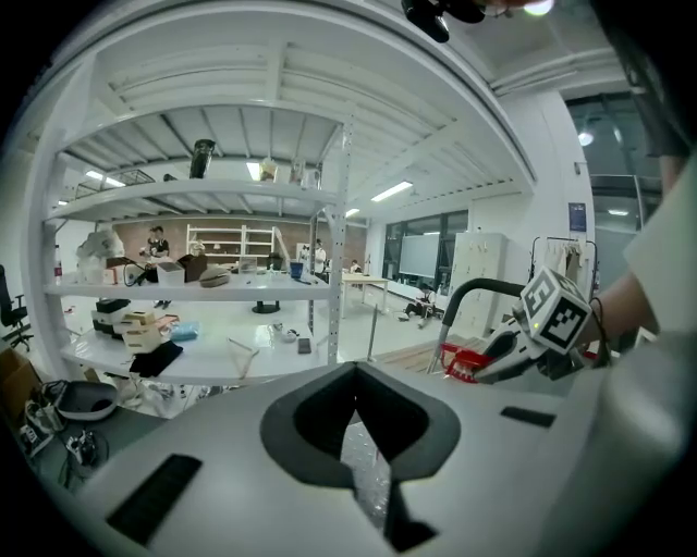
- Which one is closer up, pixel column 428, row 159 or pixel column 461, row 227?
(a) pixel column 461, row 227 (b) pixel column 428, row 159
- b
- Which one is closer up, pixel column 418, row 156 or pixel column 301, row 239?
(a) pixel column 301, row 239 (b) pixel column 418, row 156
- b
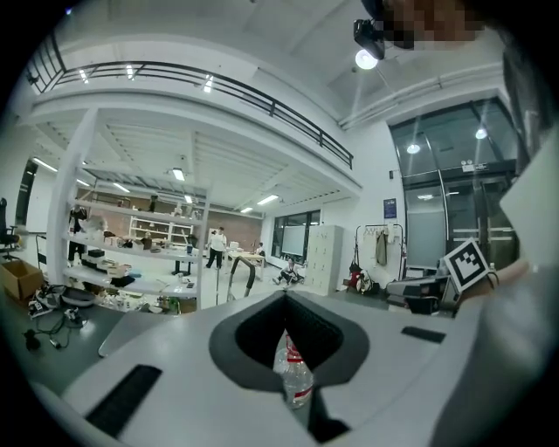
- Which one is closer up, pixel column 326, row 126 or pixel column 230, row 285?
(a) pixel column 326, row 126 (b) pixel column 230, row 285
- b
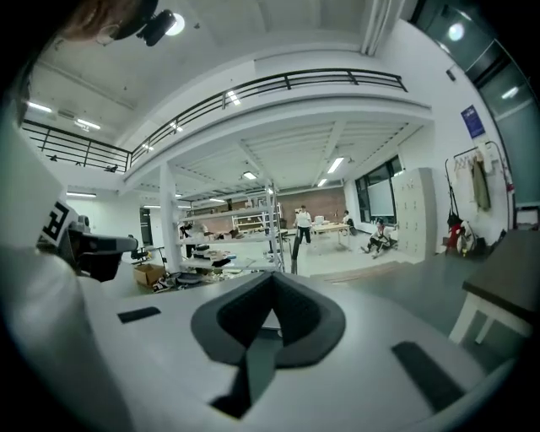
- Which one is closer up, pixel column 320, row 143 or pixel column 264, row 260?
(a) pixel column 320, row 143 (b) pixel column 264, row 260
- b
